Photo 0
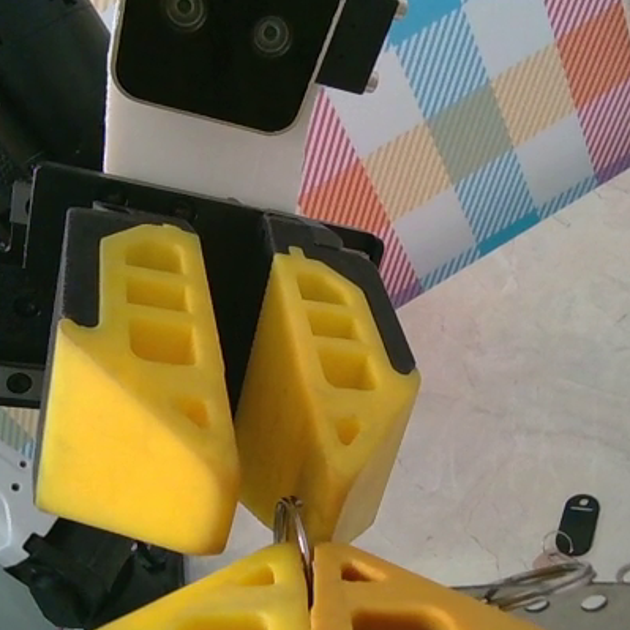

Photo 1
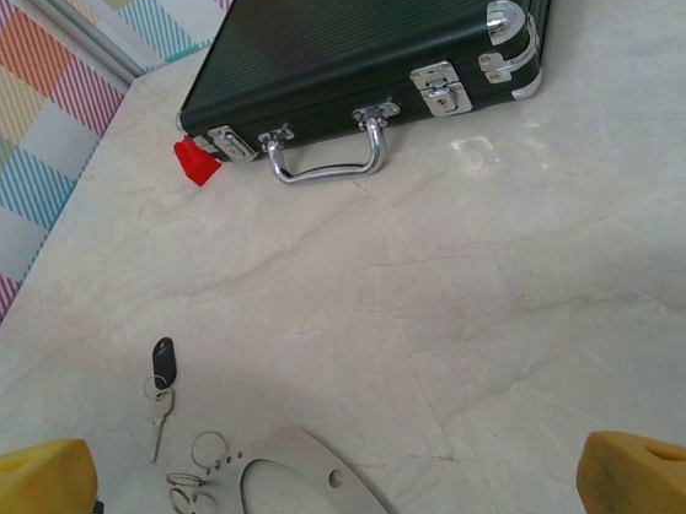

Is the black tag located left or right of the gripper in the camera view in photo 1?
left

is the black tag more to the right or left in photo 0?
right

